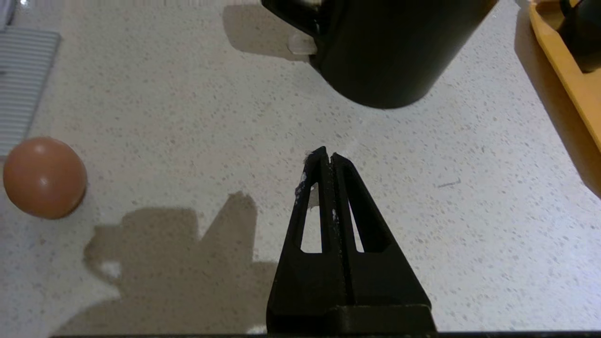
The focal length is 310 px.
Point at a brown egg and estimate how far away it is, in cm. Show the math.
Location: (45, 178)
Edge pixels: (29, 214), (60, 141)
Size in pixels = sqrt((60 - 29)^2 + (214 - 141)^2) = 79 px
Physical size: about 5.4 cm
Depth = focal length * physical size / size in pixels = 310 * 5.4 / 79 = 21.2 cm
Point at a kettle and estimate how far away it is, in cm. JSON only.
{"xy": [395, 52], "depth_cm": 23.8}
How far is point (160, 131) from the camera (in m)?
0.27
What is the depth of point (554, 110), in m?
0.34
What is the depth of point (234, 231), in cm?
24.6
